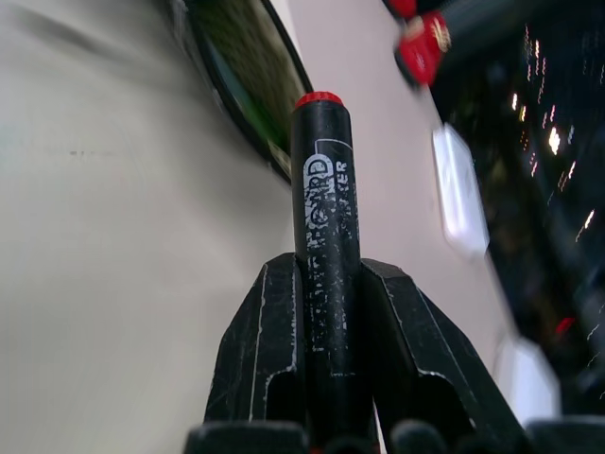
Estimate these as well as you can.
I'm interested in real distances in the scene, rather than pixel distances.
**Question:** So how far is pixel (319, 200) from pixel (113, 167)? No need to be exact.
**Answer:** 118 millimetres.

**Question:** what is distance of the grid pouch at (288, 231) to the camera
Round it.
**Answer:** I'd need a view that shows the grid pouch, and this one doesn't.

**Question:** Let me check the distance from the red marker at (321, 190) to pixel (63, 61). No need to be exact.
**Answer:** 148 millimetres.

